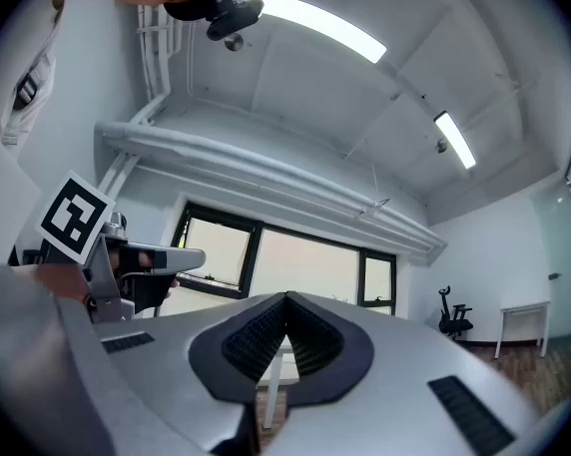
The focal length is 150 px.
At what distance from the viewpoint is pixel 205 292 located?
1.48m

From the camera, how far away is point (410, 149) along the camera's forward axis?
6.192ft

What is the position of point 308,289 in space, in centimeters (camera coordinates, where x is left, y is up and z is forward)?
(-30.6, -81.3, 189.4)

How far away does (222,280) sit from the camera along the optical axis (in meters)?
1.64

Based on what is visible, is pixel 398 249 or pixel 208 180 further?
pixel 398 249

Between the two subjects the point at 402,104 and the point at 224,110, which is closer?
the point at 402,104

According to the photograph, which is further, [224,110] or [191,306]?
[224,110]

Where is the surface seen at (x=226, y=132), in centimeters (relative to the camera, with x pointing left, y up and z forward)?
(74.8, 119.5, 160.6)

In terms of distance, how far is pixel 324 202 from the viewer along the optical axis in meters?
1.56

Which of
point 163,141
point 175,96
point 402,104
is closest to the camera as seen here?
point 163,141

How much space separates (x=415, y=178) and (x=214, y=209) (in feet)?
12.05

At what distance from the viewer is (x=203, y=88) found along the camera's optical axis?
1493 mm

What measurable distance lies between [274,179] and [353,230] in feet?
4.29

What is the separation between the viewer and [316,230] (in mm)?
1845

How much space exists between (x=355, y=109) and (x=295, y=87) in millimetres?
845

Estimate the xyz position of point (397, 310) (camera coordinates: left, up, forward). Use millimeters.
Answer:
(-1962, -1482, 2118)

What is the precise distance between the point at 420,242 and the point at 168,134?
4052 mm

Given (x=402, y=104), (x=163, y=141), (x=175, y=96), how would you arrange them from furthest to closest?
1. (x=175, y=96)
2. (x=402, y=104)
3. (x=163, y=141)

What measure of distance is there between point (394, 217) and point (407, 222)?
293 millimetres

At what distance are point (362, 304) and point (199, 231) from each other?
8.179 feet

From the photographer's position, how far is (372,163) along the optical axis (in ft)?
7.70

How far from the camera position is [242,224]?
178.0 centimetres

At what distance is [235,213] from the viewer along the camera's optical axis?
5.655ft
